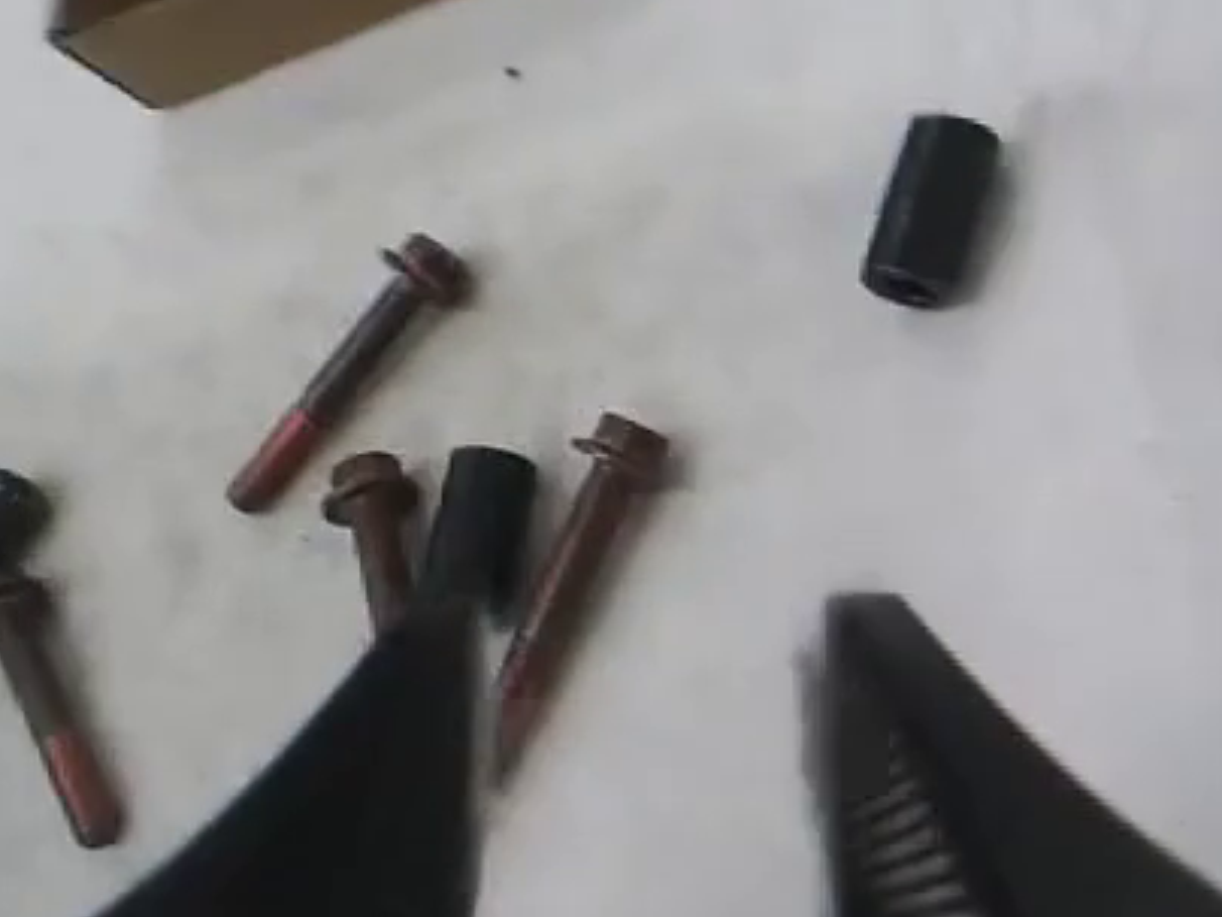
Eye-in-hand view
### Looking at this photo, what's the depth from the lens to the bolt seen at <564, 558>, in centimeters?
27.9 centimeters

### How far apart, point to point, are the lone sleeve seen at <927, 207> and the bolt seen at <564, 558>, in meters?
0.094 meters

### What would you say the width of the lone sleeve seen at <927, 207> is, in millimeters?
21 millimeters

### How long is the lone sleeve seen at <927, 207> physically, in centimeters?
3.6 centimeters

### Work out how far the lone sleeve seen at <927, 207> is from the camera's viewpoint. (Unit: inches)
10.6 inches

